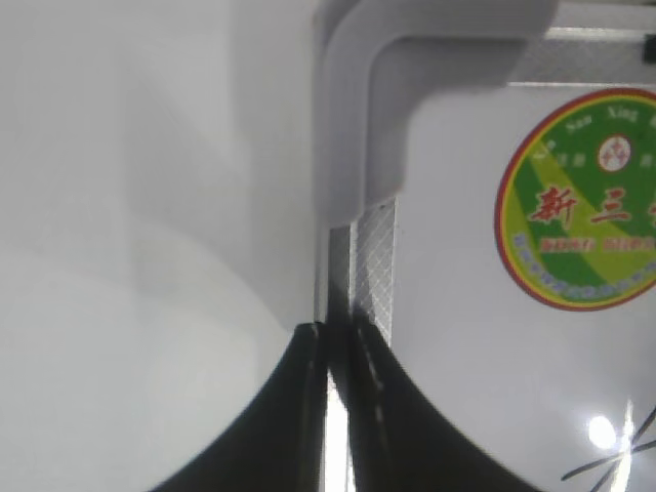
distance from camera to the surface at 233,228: 0.117 m
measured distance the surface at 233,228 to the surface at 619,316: 0.103 m
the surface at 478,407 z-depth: 0.137 m
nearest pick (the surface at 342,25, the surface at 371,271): the surface at 342,25
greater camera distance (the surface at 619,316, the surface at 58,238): the surface at 619,316
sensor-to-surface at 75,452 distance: 0.127 m
